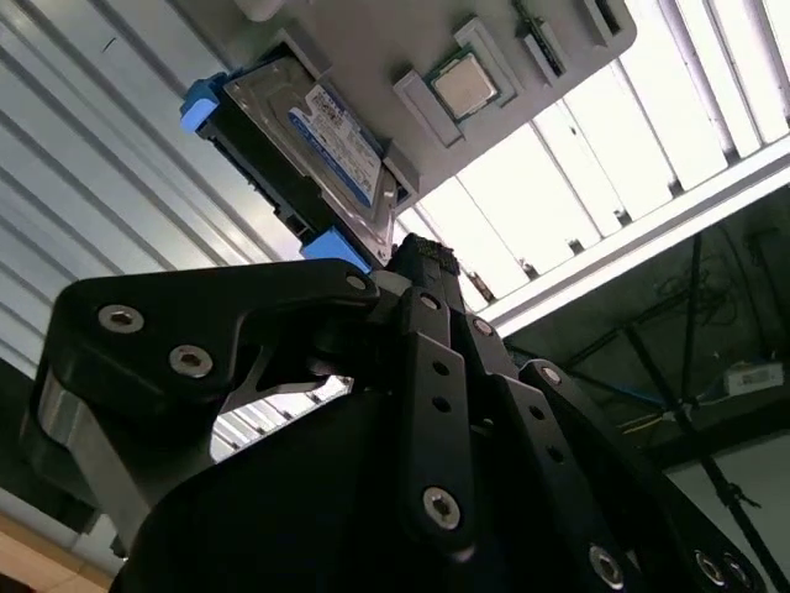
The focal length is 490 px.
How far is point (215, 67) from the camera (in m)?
0.327
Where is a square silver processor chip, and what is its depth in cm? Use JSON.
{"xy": [464, 87], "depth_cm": 31.1}
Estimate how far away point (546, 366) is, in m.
0.122
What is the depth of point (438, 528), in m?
0.061
